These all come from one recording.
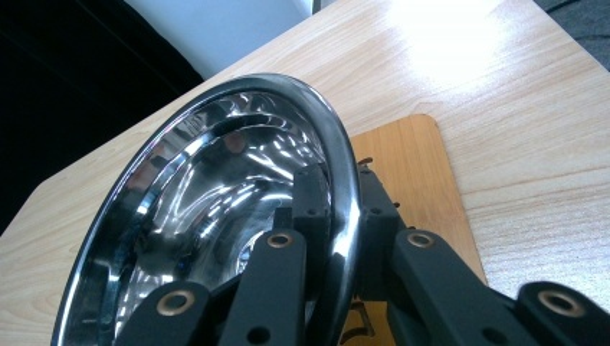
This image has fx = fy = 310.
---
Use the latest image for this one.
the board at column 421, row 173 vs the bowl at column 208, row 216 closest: the board
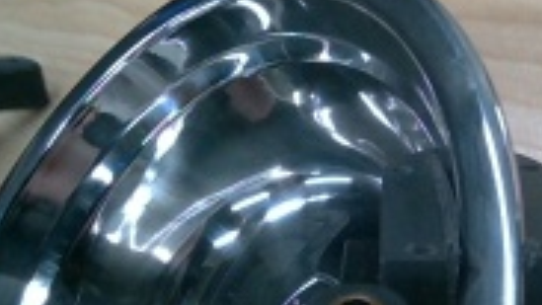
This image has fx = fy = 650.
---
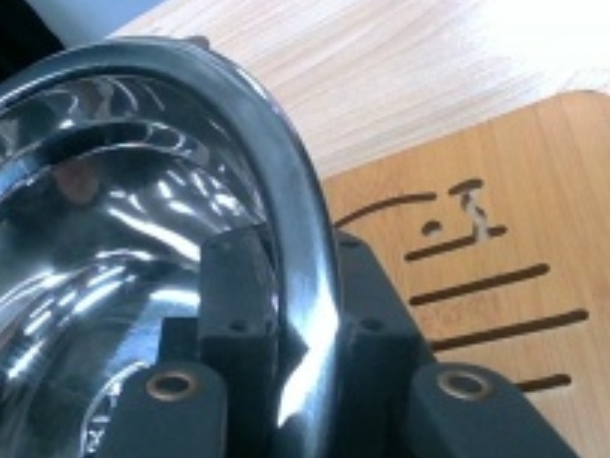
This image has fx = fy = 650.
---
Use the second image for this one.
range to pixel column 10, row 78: 12.2 inches
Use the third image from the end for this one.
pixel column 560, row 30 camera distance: 6.5 inches
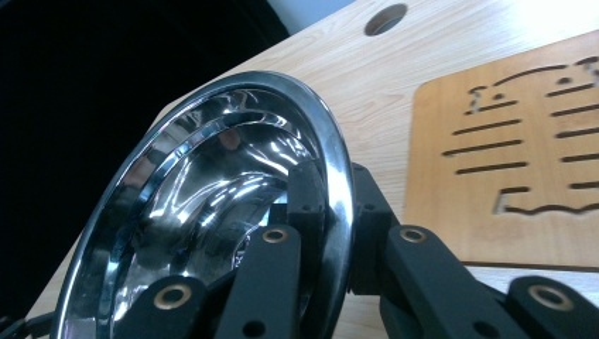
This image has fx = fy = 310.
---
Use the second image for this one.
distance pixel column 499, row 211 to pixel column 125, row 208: 5.4 inches
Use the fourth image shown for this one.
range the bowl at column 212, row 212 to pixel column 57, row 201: 43.6 inches
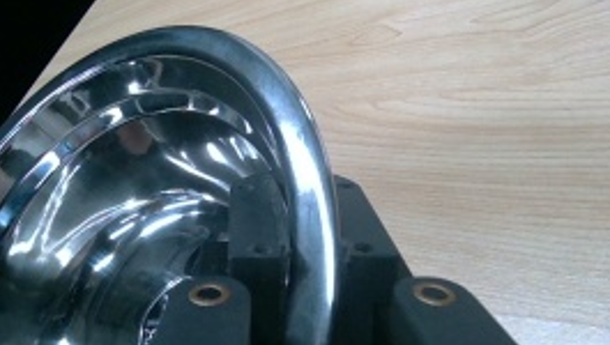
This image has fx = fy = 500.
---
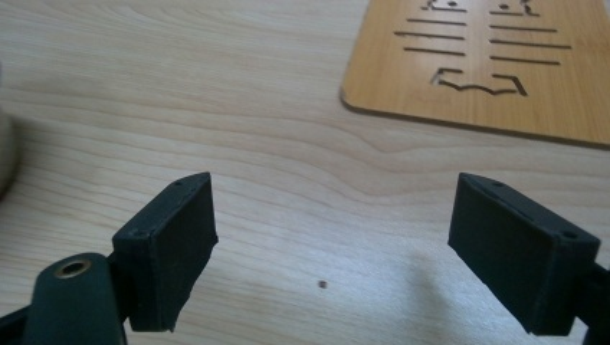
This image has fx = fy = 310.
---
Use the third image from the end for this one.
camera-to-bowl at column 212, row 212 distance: 7.3 inches
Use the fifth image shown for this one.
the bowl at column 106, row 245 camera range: 6.9 inches
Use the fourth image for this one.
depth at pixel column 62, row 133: 40.5 inches
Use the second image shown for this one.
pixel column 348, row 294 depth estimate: 2.9 inches
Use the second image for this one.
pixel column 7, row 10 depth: 17.2 inches
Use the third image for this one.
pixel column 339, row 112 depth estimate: 9.9 inches
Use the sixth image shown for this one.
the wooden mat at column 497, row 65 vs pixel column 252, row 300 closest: pixel column 252, row 300
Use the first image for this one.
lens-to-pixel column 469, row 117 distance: 6.5 inches
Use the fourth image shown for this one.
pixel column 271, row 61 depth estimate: 18.2 inches
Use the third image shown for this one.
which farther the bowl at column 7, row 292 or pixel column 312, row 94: pixel column 312, row 94
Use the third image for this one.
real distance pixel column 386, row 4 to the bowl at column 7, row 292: 7.5 inches
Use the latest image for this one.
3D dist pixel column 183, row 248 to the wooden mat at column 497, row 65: 7.2 inches
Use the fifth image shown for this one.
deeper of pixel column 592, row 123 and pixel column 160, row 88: pixel column 592, row 123
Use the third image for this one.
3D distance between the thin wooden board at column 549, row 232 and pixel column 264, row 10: 8.2 inches
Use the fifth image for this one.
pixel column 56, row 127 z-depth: 6.8 inches
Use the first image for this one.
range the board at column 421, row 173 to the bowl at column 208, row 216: 4.8 inches
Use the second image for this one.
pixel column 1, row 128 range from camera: 13.5 inches
